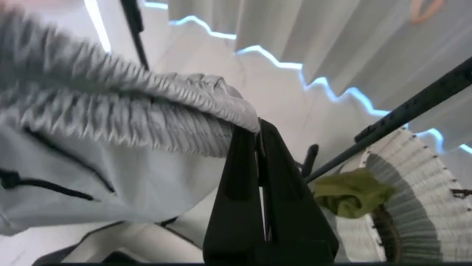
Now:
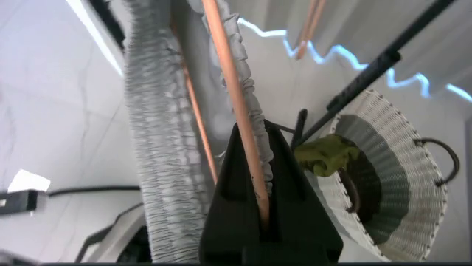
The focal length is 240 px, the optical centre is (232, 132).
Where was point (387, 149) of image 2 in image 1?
[412, 198]
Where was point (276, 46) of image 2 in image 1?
[291, 79]
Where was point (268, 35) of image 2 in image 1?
[284, 67]
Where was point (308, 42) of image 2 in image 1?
[324, 80]
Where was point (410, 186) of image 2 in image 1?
[441, 247]
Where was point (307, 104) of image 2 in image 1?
[318, 140]
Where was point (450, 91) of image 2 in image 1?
[464, 150]
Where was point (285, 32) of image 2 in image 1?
[301, 66]
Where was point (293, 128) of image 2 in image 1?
[302, 163]
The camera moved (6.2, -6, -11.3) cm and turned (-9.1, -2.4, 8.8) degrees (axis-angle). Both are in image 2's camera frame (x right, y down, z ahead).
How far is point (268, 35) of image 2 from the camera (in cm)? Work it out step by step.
Match in image 1: (284, 67)
Lens distortion: small
Without the rotation = (284, 67) rotated by (9.1, 2.4, -8.8) degrees = (284, 14)
Parallax in y = 14 - 35 = -21 px
Pixels from centre = 14 - 132 = -118 px
Depth = (focal length * move down - pixels from centre * move ahead) / parallax = (240 * (-6) - (-118) * (-11.3)) / (-21) = (-1440 - 1333.4) / (-21) = -2773.4 / (-21) = 132.1 cm
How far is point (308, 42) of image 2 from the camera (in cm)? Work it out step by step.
Match in image 1: (324, 80)
Lens distortion: small
Without the rotation = (324, 80) rotated by (9.1, 2.4, -8.8) degrees = (328, 22)
Parallax in x = 328 - 308 = 20 px
Pixels from centre = 328 - 232 = 96 px
Depth = (focal length * move right - pixels from centre * move ahead) / parallax = (240 * 6.2 - 96 * (-11.3)) / 20 = (1488 - (-1084.8)) / 20 = 2572.8 / 20 = 128.6 cm
